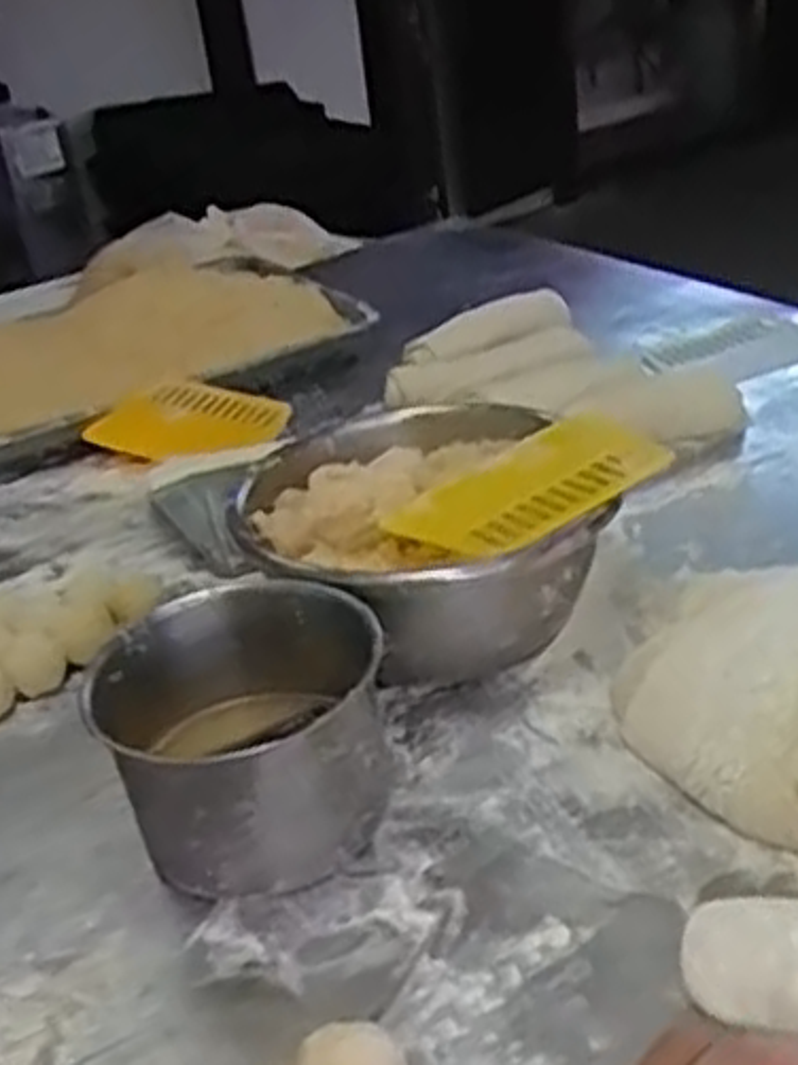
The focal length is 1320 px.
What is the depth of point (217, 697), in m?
0.66
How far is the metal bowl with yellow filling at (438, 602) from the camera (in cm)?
88.0
